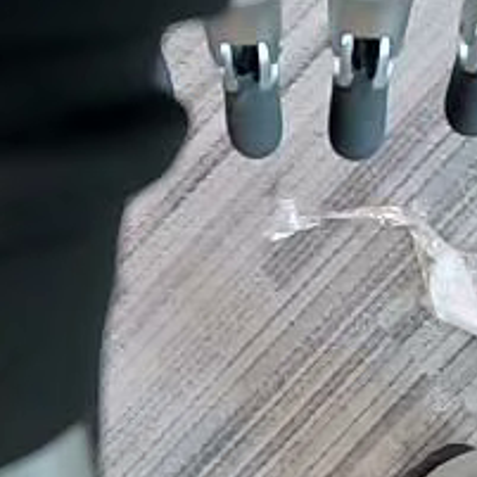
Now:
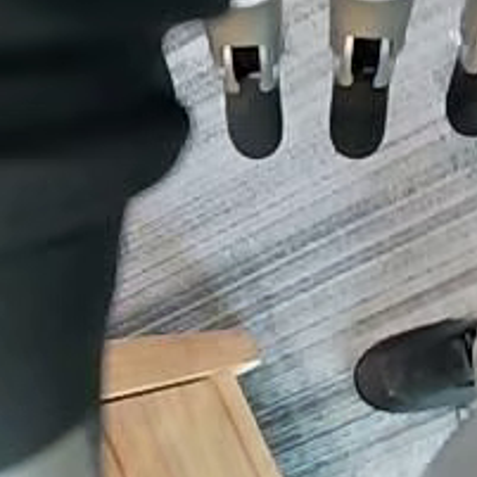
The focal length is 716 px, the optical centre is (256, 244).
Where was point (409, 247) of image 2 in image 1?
[297, 439]
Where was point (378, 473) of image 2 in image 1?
out of view
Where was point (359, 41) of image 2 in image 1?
on the gripper
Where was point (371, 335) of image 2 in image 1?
out of view
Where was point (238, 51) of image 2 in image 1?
on the gripper
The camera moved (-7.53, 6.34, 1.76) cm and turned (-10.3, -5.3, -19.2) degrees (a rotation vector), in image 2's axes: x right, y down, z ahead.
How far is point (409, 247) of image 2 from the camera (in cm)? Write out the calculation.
Match in image 1: (297, 439)
Lens distortion: small
With the camera's turn undone = (297, 439) rotated by (10.3, 5.3, 19.2) degrees = (317, 322)
Parallax in x = 317 − 409 = -92 px
Pixels from centre = 317 − 256 = 61 px
Depth = (focal length × move right − pixels from centre × move ahead) ÷ parallax = (716 × (-7.53) − 61 × 1.76) ÷ (-92) = (-5391.48 − 107.36) ÷ (-92) = -5498.84 ÷ (-92) = 59.8 cm
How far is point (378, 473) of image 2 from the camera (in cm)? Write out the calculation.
Match in image 1: out of view, so can't triangulate
Depth by eye ≈ 60.1 cm
